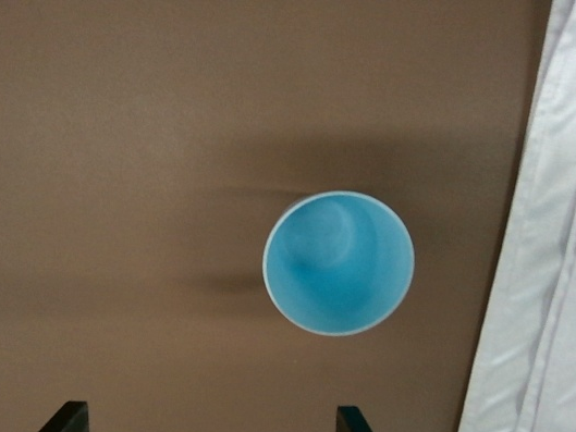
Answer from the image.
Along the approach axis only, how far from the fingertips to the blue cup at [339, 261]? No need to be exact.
14cm.

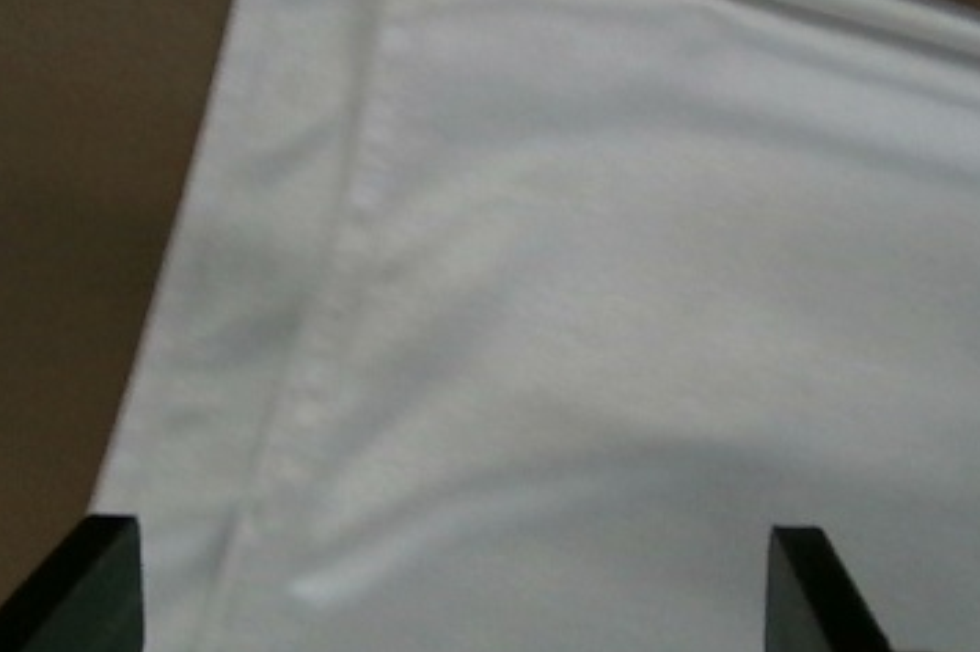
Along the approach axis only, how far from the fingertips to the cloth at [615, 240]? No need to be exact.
13cm.

